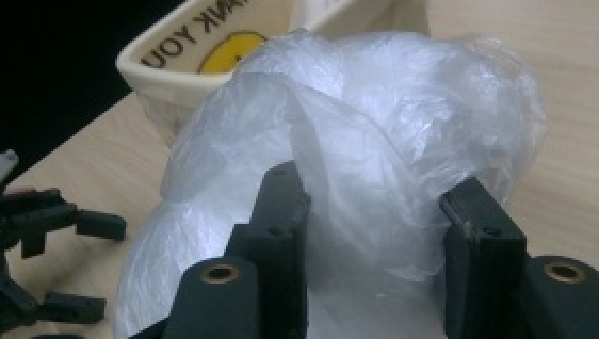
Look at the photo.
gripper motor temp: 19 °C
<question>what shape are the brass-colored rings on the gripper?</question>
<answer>Round, with a hole in the middle</answer>
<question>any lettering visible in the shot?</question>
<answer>Yes, there's some lettering on the container at the back.</answer>
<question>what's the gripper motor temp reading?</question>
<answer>19 °C</answer>
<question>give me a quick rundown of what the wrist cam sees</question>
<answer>Crumpled clear plastic, like a bag, sits at the black gripper jaws over a light wood-grain table. Behind it is a cream container with reversed THANK YOU lettering and part of a yellow graphic. More black mechanical fingers show at the left edge.</answer>
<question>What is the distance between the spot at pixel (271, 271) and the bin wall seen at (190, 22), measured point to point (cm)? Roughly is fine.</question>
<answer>29</answer>
